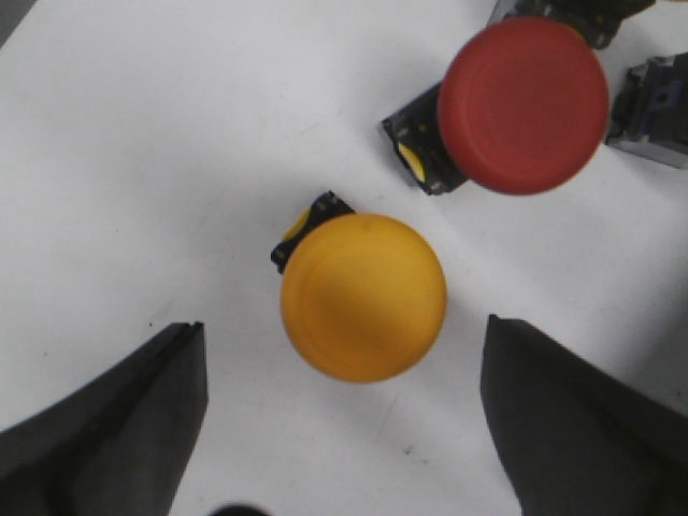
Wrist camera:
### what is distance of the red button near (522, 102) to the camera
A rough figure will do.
12 centimeters

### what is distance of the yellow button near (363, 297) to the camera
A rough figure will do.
12 centimeters

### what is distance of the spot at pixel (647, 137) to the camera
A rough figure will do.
18 centimeters

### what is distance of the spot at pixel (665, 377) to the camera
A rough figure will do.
21 centimeters

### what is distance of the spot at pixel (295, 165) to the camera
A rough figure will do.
19 centimeters

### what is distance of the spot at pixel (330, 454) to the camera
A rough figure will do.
20 centimeters

